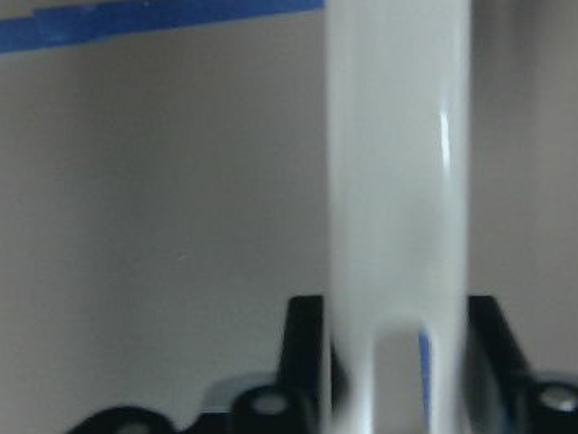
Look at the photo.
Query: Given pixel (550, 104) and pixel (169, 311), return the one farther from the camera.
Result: pixel (169, 311)
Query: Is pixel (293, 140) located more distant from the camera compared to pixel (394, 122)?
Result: yes
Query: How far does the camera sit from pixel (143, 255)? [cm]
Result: 27 centimetres
